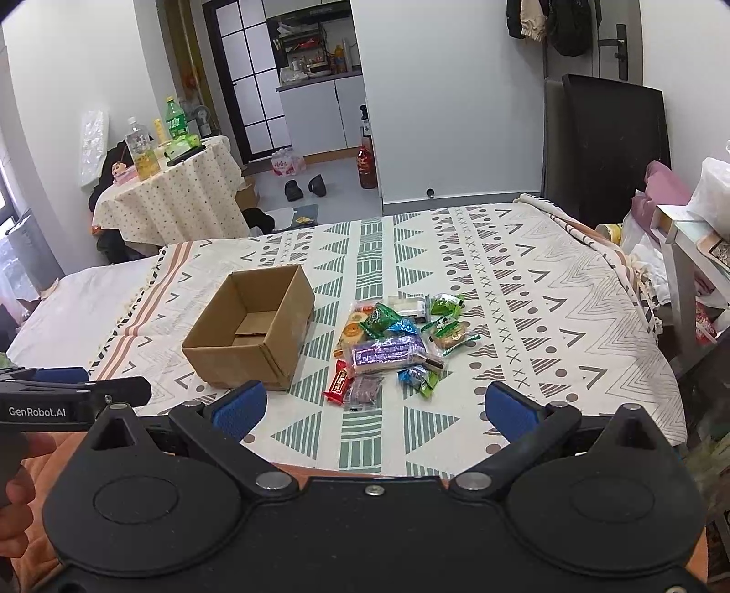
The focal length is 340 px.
[INFO] the surface at column 280, row 181 distance from lens: 2.61m
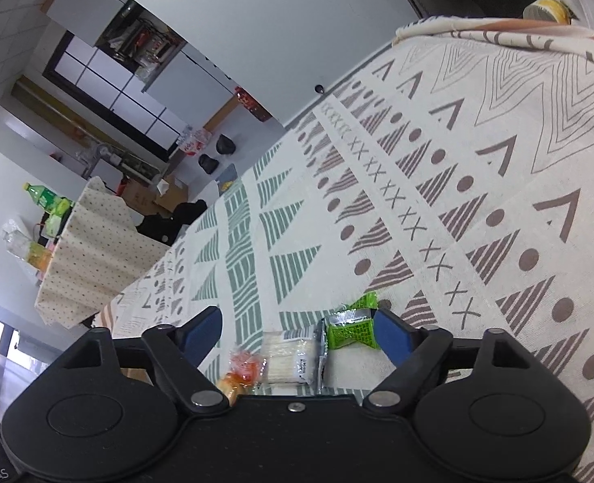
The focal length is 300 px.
[INFO] the surface at column 218, row 178 distance from lens: 1.86m
